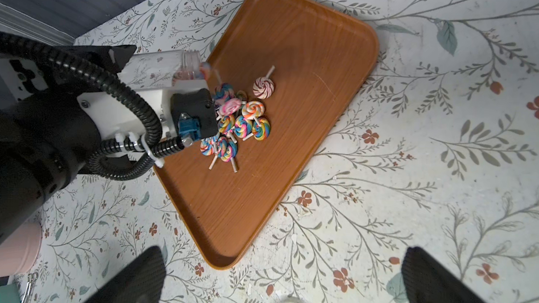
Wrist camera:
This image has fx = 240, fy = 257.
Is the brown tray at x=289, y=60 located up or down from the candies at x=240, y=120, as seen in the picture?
up
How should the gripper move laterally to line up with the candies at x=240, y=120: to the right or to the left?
left
